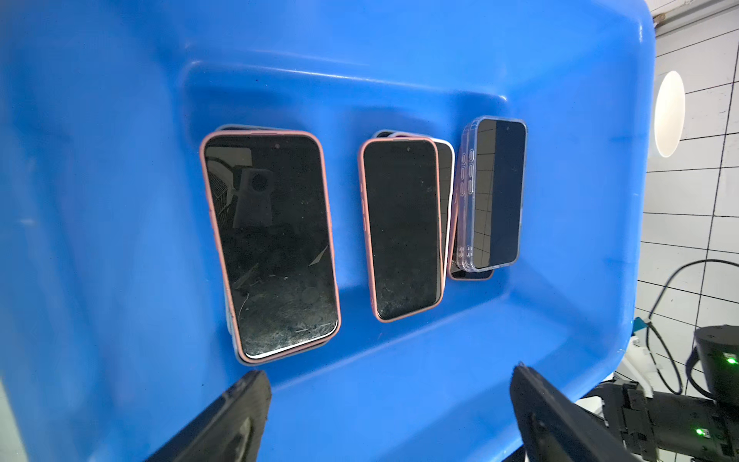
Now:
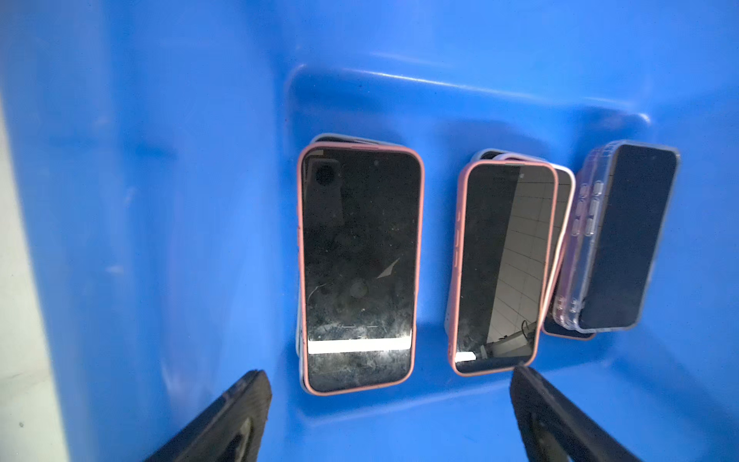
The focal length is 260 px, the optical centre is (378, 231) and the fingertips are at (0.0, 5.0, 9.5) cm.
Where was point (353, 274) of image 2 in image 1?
[271, 247]
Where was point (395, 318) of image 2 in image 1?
[317, 281]
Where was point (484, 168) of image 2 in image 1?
[375, 144]
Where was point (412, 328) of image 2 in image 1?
[334, 288]
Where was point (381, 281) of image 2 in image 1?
[299, 251]
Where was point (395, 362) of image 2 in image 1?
[324, 321]
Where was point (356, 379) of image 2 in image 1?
[290, 342]
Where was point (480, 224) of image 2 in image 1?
[381, 193]
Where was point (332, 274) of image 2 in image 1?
[250, 249]
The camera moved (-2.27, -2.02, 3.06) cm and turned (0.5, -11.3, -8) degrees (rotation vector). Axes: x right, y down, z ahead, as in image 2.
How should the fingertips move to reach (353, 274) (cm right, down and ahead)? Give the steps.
Same point in image 1: (271, 247)
Lens distortion: small
With the camera's turn undone = (271, 247) rotated by (-0.5, 11.3, 8) degrees = (326, 238)
Parallax in y = 238 − 274 = -36 px
Pixels from centre = 238 − 231 = 7 px
Depth = (focal length × move down − pixels from centre × move ahead) ÷ parallax = (260 × (-2.02) − 7 × 3.06) ÷ (-36) = (-525.2 − 21.42) ÷ (-36) = -546.62 ÷ (-36) = 15.2 cm
Right of the camera = (x − centre x) × depth ÷ focal length = (353 − 378) × 15.2 ÷ 260 = -1.5 cm
Down from the camera = (y − centre y) × depth ÷ focal length = (274 − 231) × 15.2 ÷ 260 = 2.5 cm
From the fingertips = (right, down, depth) − fingertips = (-1.5, 2.5, 15.2) − (0.0, 5.0, 9.5) = (-1.5, -2.5, 5.7) cm
Would the fingertips close on that exact spot? no
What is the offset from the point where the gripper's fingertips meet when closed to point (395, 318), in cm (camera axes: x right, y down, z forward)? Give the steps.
Same point in image 1: (317, 281)
Lens distortion: small
With the camera's turn undone = (317, 281) rotated by (-0.5, 11.3, 8) degrees = (363, 277)
Parallax in y = 277 − 318 = -41 px
Pixels from centre = 277 − 231 = 46 px
Depth = (focal length × move down − pixels from centre × move ahead) ÷ parallax = (260 × (-2.02) − 46 × 3.06) ÷ (-41) = (-525.2 − 140.76) ÷ (-41) = -665.96 ÷ (-41) = 16.2 cm
Right of the camera ≈ 1.0 cm
Down from the camera ≈ 5.1 cm
From the fingertips = (right, down, depth) − fingertips = (1.0, 5.1, 16.2) − (0.0, 5.0, 9.5) = (1.0, 0.1, 6.7) cm
Would the fingertips close on that exact spot? no
